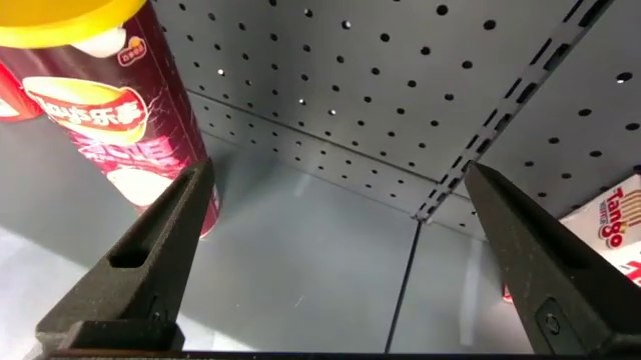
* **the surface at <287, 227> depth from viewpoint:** 0.32 metres
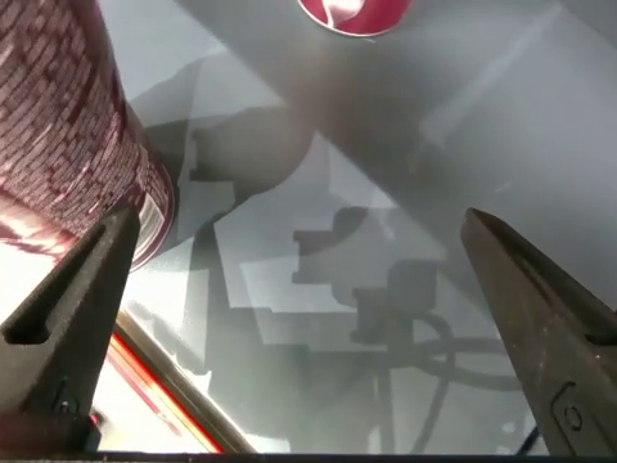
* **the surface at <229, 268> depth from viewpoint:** 0.19 metres
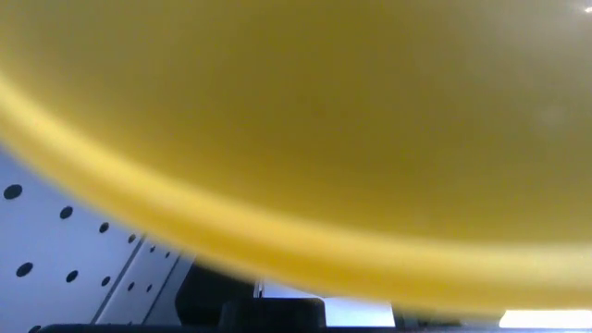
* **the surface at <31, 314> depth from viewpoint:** 0.12 metres
